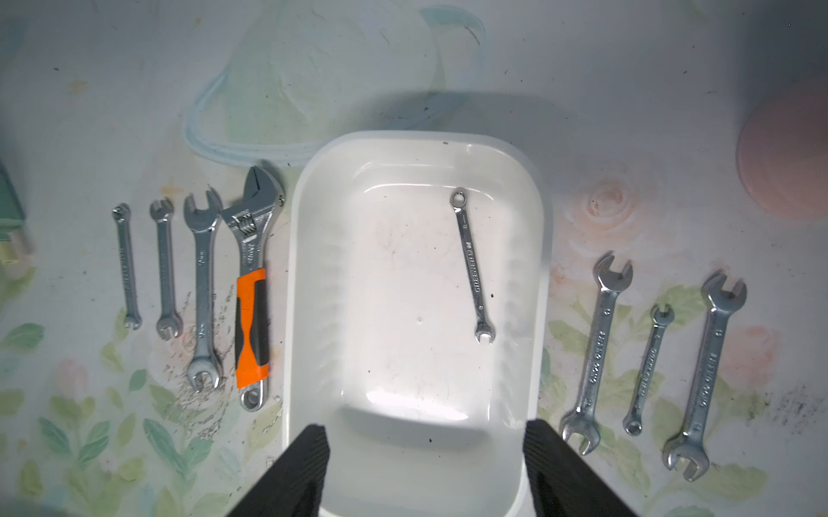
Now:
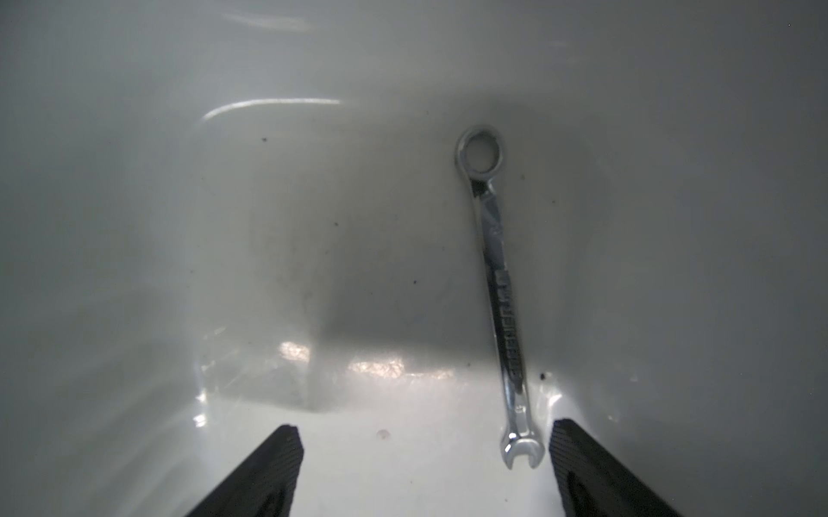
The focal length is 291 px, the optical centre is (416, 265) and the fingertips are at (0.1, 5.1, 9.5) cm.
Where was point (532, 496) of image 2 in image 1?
[492, 364]
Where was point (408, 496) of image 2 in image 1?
[430, 356]
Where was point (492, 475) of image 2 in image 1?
[471, 347]
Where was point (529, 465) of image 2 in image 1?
[488, 340]
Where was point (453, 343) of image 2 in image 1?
[451, 275]
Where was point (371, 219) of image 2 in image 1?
[419, 223]
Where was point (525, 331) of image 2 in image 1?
[481, 271]
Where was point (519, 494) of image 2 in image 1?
[485, 362]
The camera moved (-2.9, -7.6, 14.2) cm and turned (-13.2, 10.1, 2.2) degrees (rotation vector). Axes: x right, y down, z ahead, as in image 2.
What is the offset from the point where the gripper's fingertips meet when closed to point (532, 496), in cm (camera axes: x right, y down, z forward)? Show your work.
Match in image 1: (492, 364)
Lens distortion: small
Corrected for the turn = (492, 364) rotated by (13.2, -10.1, -2.2) degrees = (439, 290)
Shift in y = 290 − 496 = -206 px
Pixels from centre = 290 − 265 = 25 px
Depth = (focal length × move down − pixels from centre × move ahead) ÷ shift = (291 × (-7.6) − 25 × 14.2) ÷ (-206) = (-2211.6 − 355) ÷ (-206) = -2566.6 ÷ (-206) = 12.5 cm
Right of the camera ≈ 5.0 cm
Down from the camera ≈ 9.3 cm
Offset = (right, down, depth) − fingertips = (5.0, 9.3, 12.5) − (0.1, 5.1, 9.5) = (4.9, 4.2, 3.0) cm
Between the fingers? no
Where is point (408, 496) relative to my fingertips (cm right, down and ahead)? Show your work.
Match in image 1: (430, 356)
Lens distortion: small
Corrected for the turn = (430, 356) rotated by (13.2, -10.1, -2.2) degrees = (381, 287)
Shift in y = 287 − 496 = -209 px
Pixels from centre = 287 − 265 = 22 px
Depth = (focal length × move down − pixels from centre × move ahead) ÷ shift = (291 × (-7.6) − 22 × 14.2) ÷ (-209) = (-2211.6 − 312.4) ÷ (-209) = -2524 ÷ (-209) = 12.1 cm
Right of the camera ≈ -0.3 cm
Down from the camera ≈ 9.0 cm
Offset = (right, down, depth) − fingertips = (-0.3, 9.0, 12.1) − (0.1, 5.1, 9.5) = (-0.4, 3.9, 2.6) cm
Between the fingers? no
